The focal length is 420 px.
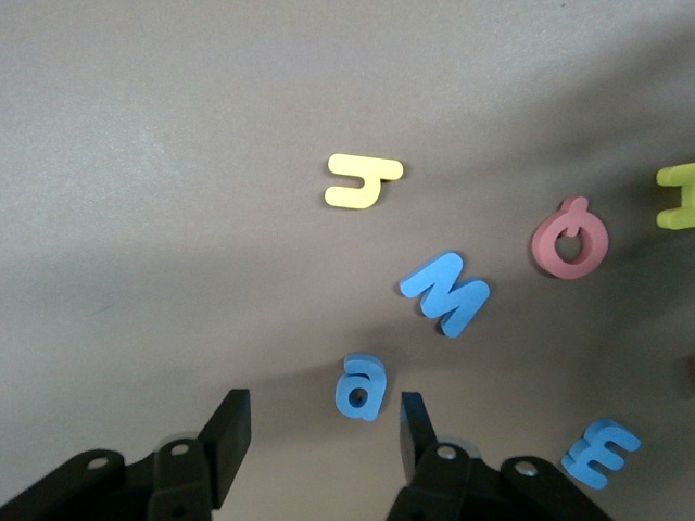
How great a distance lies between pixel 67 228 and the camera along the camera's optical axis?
0.20 m

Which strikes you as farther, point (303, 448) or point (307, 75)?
point (303, 448)

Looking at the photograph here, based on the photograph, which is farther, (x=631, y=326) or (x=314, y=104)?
(x=631, y=326)

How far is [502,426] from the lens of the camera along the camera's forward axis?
227mm

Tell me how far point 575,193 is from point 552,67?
5.8 centimetres

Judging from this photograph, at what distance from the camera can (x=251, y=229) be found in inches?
8.00

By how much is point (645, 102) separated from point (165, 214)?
0.752ft

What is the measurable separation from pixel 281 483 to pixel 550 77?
248mm

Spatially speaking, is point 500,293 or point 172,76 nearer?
point 172,76

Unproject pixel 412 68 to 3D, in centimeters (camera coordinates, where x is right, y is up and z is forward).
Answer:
(2.7, 8.8, 18.7)

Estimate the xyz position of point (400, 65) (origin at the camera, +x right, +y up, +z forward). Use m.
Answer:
(0.022, 0.089, 0.187)

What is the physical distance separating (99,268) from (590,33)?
0.25 meters

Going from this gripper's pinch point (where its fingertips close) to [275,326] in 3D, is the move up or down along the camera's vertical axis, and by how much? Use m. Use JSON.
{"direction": "up", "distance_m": 0.031}

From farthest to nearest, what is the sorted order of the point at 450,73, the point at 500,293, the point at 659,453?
the point at 659,453 → the point at 500,293 → the point at 450,73

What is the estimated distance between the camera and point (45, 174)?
0.20 metres

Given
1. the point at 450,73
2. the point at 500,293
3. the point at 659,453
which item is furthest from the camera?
the point at 659,453

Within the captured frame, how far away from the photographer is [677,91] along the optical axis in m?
0.19

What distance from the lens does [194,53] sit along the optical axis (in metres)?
0.19

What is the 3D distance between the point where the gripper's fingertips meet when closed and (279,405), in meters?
0.07

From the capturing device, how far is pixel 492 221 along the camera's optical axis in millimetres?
202

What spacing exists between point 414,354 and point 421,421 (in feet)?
0.28

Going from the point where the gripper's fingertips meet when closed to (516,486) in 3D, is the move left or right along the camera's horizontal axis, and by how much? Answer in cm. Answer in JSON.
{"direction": "right", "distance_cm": 5.0}

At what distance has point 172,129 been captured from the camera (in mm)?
193

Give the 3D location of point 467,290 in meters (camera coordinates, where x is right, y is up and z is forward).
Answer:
(0.056, -0.012, 0.202)

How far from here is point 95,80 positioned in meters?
0.19

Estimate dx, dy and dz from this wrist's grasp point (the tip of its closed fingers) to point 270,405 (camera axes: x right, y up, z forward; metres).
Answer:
(-0.032, -0.013, 0.060)

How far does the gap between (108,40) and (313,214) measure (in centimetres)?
11.8
